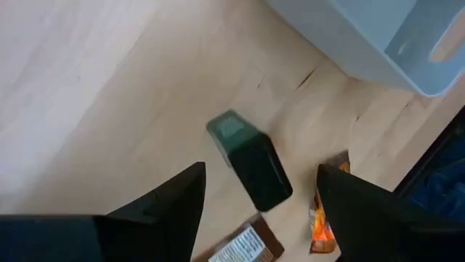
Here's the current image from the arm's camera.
the dark grey cube box seen at column 251, row 164 along-axis distance ahead of gripper ... 4.3 centimetres
